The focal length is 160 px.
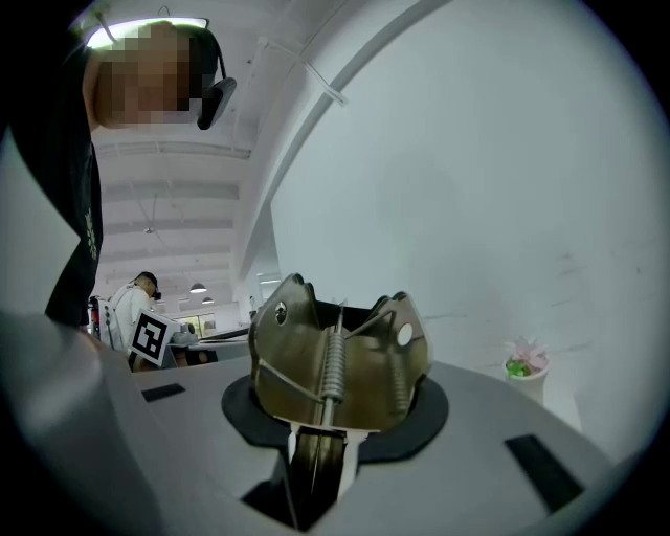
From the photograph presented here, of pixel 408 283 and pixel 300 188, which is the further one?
pixel 300 188

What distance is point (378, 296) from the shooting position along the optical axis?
0.525 meters

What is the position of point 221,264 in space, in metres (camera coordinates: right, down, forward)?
(-4.364, -0.074, 5.178)

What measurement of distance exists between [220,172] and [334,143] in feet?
9.227

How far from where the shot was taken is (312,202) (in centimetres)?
80.0

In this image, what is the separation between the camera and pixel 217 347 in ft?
0.592

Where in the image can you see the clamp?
(338, 360)

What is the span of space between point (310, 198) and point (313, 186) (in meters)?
0.065

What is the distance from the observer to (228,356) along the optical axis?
0.611ft

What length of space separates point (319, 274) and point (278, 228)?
2.149 feet

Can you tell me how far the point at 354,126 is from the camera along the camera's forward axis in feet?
1.741

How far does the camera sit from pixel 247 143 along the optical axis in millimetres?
1671

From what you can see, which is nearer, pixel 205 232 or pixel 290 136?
pixel 290 136

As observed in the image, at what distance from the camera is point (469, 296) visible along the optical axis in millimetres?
310

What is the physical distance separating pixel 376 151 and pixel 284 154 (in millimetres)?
759

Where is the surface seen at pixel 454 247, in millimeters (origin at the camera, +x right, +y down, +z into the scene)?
(287, -46, 333)

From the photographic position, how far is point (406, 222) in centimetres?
42.7

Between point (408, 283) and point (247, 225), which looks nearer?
point (408, 283)
